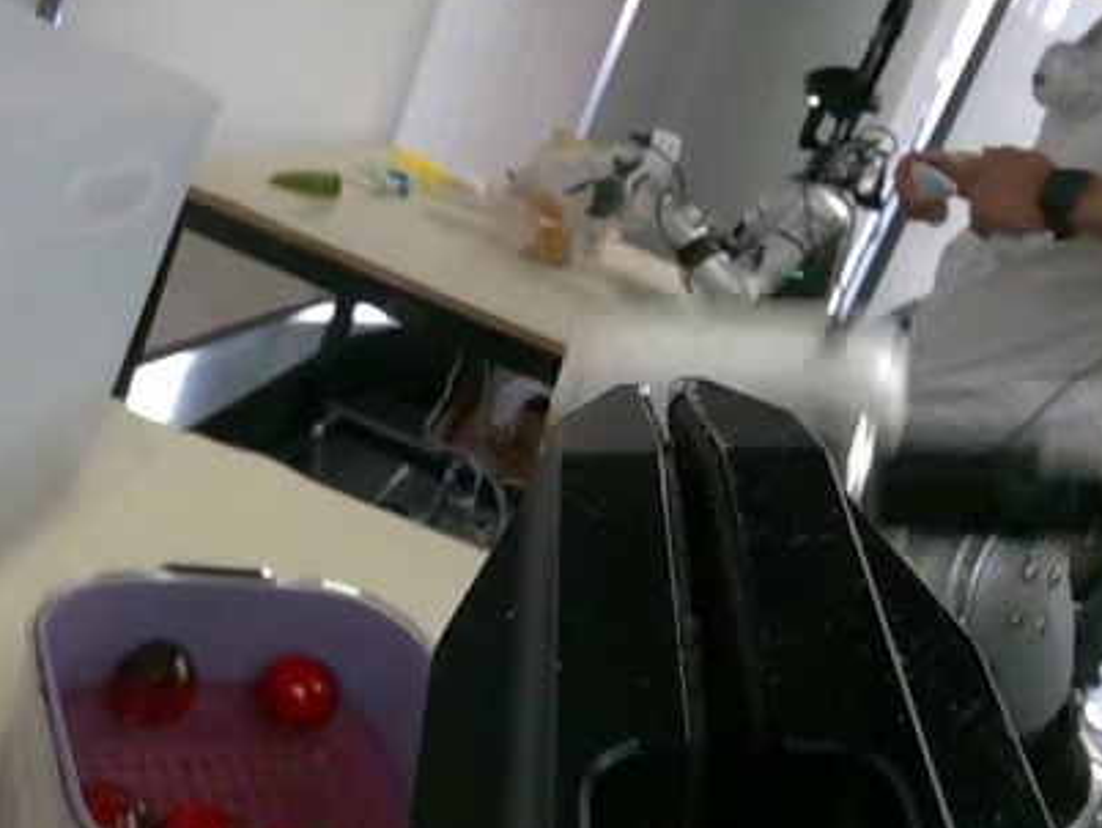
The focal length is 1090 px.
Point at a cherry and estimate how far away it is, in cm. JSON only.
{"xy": [152, 692], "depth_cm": 38.4}
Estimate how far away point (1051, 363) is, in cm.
104.7
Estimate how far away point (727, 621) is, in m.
0.063
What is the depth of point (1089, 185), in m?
0.918
